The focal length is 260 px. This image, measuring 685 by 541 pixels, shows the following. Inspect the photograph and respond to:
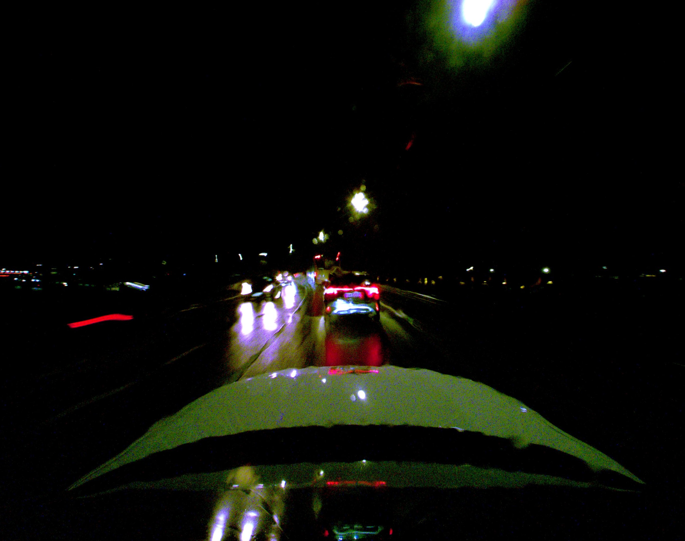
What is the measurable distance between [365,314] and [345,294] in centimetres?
77

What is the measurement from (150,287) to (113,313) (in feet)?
37.1

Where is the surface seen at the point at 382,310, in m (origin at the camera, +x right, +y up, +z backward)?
(0.94, -1.12, -6.98)

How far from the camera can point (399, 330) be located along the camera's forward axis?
21.8 ft

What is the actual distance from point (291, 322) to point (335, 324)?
5.92 feet

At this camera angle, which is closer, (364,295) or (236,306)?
(364,295)

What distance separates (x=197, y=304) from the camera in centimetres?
1218

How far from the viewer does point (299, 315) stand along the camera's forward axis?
29.5ft

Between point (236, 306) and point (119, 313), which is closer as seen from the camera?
point (119, 313)

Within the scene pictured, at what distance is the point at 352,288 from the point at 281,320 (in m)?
2.74

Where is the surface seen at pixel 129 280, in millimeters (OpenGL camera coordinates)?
(-10481, -543, -12347)

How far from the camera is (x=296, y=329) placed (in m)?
6.72

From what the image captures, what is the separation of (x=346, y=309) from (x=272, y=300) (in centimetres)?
960

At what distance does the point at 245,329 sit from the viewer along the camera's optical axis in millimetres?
6805

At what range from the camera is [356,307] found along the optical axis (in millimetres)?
6860

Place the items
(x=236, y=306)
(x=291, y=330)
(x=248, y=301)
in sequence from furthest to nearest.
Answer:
(x=248, y=301), (x=236, y=306), (x=291, y=330)

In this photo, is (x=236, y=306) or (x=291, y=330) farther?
(x=236, y=306)

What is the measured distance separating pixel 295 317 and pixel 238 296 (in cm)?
987

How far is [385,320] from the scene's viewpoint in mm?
7314

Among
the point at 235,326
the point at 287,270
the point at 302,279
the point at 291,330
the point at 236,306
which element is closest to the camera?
the point at 291,330

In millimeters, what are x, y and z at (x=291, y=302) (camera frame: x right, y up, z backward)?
(-2876, -1704, -13151)

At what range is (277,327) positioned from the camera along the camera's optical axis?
276 inches

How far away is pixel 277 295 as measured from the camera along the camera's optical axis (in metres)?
16.0
